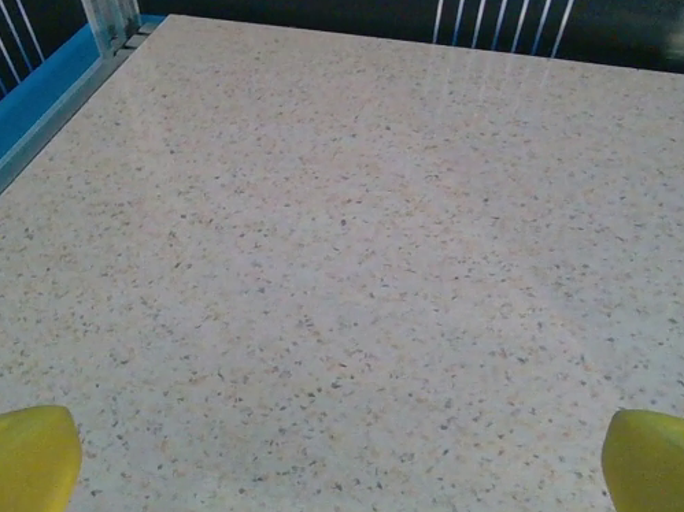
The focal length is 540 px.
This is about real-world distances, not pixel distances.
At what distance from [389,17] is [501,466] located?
412 mm

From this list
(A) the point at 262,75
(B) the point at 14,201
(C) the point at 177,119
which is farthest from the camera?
(A) the point at 262,75

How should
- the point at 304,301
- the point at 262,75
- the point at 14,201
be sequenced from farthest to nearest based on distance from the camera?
the point at 262,75
the point at 14,201
the point at 304,301

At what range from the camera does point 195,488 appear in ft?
0.737

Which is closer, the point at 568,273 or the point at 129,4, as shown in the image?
the point at 568,273

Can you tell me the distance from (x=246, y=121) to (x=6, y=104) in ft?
0.673

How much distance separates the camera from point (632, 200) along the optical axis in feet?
1.158

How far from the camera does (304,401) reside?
252mm

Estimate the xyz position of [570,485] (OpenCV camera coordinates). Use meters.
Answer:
(0.098, 0.098, 0.230)

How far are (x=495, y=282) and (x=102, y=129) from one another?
300 millimetres

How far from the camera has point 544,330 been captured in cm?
28.2

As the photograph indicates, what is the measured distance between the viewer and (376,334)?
10.94 inches

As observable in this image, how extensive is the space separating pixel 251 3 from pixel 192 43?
77 millimetres

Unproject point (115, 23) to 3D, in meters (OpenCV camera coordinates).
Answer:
(-0.227, -0.233, 0.521)

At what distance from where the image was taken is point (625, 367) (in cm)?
26.9

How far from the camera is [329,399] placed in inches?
9.97

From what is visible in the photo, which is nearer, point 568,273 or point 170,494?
point 170,494

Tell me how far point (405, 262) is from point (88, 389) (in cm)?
17.9

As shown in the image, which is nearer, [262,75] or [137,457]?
[137,457]

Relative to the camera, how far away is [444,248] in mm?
319

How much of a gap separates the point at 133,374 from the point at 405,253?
0.528 feet

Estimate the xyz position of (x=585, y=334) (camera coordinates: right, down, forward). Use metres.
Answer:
(0.127, 0.041, 0.281)

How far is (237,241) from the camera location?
1.042 ft
